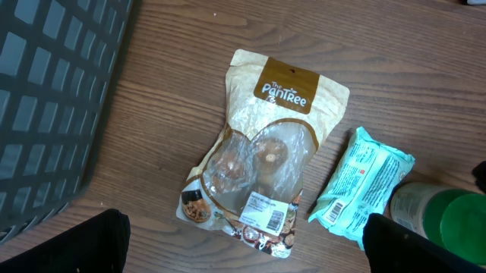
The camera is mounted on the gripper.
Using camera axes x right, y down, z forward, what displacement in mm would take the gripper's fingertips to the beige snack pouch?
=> [-3, 36, 184]
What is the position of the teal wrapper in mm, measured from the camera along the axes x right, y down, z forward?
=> [151, 33, 283]
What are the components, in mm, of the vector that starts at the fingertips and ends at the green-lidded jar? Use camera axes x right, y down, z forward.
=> [185, 36, 132]
